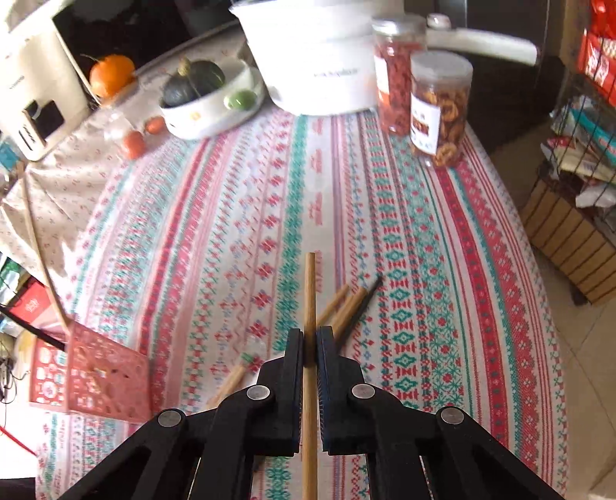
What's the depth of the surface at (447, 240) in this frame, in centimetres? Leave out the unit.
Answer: 23.7
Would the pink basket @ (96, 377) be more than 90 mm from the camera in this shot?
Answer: yep
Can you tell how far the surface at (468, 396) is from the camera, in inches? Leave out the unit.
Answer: 6.5
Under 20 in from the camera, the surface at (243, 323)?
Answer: yep
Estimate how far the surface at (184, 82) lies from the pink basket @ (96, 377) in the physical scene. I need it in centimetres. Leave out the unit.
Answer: 39.5
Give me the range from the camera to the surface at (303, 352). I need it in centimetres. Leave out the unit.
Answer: 10.8
